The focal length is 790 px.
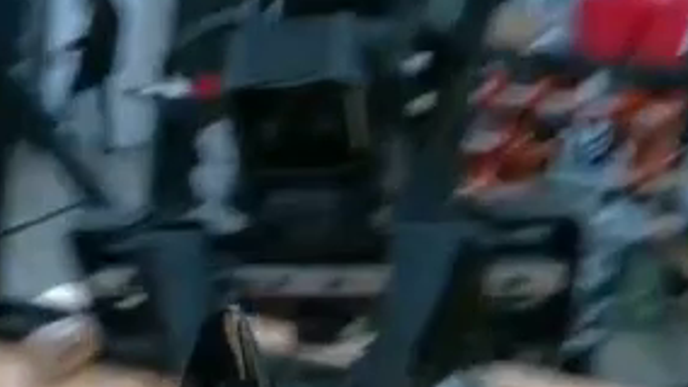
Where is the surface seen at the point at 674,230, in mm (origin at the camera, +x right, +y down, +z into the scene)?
(877, 113, 2335)

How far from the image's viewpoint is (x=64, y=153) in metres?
0.607

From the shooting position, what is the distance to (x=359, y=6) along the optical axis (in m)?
0.314

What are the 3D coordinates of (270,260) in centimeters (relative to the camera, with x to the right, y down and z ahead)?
(-2.8, 2.5, 28.5)

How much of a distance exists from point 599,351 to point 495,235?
2.135 metres

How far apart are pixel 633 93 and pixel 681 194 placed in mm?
396

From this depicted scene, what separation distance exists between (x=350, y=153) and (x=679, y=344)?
13.029ft

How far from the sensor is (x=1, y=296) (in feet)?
2.094

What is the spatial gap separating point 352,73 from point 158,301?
10.2 centimetres

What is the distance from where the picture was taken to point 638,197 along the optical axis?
7.206ft

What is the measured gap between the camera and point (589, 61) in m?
2.164

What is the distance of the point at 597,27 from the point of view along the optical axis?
2.215 m

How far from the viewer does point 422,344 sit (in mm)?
248

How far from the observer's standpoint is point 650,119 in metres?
2.174

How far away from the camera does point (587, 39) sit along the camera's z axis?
7.285 ft

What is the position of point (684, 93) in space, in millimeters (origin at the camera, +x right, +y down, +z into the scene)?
(825, -240, 2182)

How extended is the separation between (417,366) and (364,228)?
6.0cm

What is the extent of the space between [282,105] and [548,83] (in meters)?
2.003
